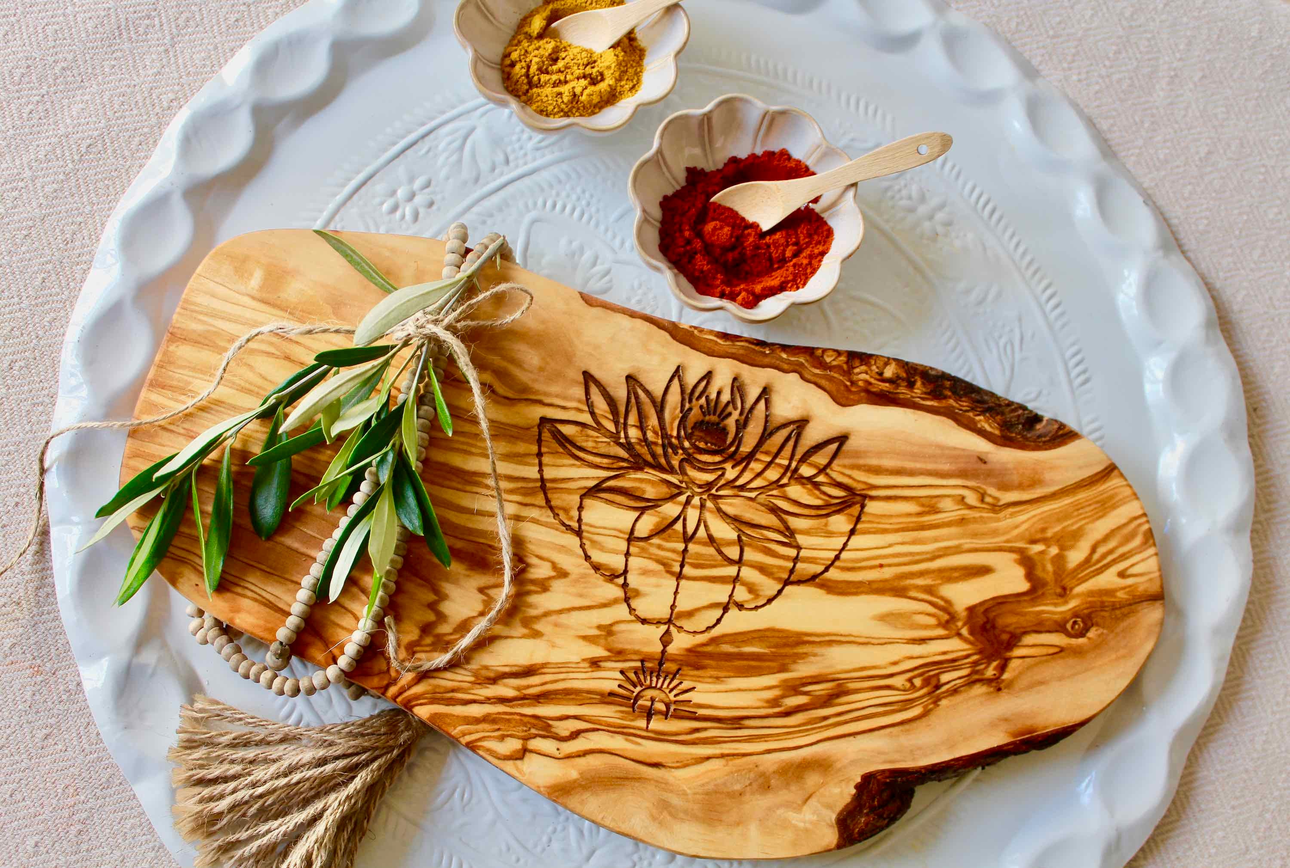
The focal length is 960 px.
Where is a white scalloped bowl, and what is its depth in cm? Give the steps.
Location: (712, 151)
Opposite edges: (655, 136), (849, 254)
Span in pixels = sqrt((849 - 655)^2 + (254 - 136)^2) = 227 px
Actual span ≈ 8.6 cm
Depth = focal length * actual span / span in pixels = 960 * 8.6 / 227 = 36.4 cm
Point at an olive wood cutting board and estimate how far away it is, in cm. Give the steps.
Location: (694, 555)
Opposite edges: (137, 415), (1135, 671)
Span in pixels = sqrt((1135 - 137)^2 + (671 - 415)^2) = 1030 px
Actual span ≈ 36.0 cm
Depth = focal length * actual span / span in pixels = 960 * 36.0 / 1030 = 33.6 cm
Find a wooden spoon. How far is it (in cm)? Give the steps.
Location: (806, 190)
Opposite edges: (714, 200), (951, 141)
Span in pixels = sqrt((951 - 714)^2 + (200 - 141)^2) = 244 px
Actual span ≈ 9.1 cm
Depth = focal length * actual span / span in pixels = 960 * 9.1 / 244 = 35.8 cm
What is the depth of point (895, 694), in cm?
33.0
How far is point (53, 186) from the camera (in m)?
0.40
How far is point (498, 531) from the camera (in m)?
0.34
